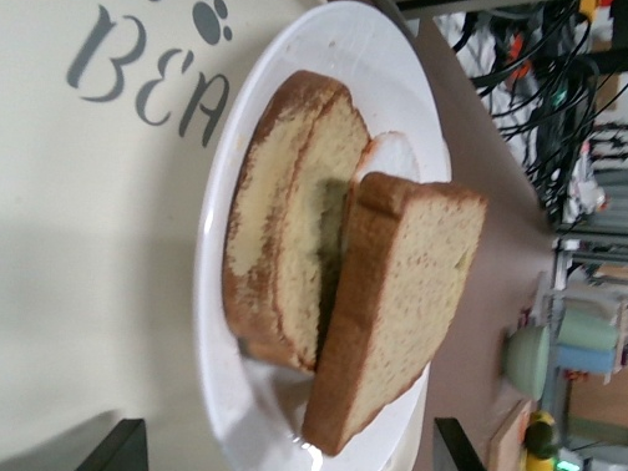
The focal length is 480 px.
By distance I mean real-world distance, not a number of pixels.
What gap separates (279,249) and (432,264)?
87 mm

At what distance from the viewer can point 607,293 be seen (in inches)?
41.84

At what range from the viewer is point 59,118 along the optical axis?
13.2 cm

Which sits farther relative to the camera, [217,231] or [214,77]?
[214,77]

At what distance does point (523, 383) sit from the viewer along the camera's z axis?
759mm

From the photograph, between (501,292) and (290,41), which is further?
(501,292)

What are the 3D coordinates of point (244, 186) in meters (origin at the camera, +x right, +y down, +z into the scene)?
(-0.021, -0.015, 0.149)

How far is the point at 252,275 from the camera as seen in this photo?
0.484 ft

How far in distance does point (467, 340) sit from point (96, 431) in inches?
19.01

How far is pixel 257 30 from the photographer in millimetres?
196

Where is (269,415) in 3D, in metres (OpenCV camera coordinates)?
(-0.018, 0.075, 0.199)

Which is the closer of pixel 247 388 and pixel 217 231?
pixel 217 231

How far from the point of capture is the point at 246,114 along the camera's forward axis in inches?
5.69

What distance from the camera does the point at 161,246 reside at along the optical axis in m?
0.16

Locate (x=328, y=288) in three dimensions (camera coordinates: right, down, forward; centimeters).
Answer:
(0.6, 2.1, 18.9)

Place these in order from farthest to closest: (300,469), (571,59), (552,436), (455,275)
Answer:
(552,436) → (571,59) → (455,275) → (300,469)

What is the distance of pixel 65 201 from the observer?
0.440ft

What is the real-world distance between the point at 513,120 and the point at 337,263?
0.59m

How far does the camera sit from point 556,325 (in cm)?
104.7

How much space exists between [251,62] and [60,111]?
0.08 m

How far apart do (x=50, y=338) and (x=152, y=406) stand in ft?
0.15

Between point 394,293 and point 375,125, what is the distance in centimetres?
9.2

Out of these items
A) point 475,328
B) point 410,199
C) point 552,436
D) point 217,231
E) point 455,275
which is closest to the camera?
point 217,231
